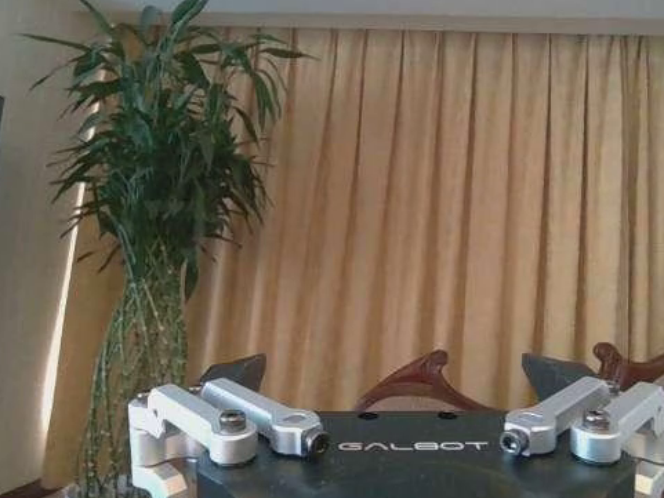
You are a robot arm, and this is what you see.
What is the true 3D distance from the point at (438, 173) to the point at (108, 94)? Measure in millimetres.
1416 mm.

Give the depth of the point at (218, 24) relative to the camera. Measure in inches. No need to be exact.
108 in.

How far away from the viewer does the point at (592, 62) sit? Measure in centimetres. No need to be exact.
240 cm.

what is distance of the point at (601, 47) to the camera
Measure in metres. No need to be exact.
2.40 m.

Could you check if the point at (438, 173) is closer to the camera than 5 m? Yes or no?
Yes.

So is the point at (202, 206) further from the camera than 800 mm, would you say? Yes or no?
Yes.

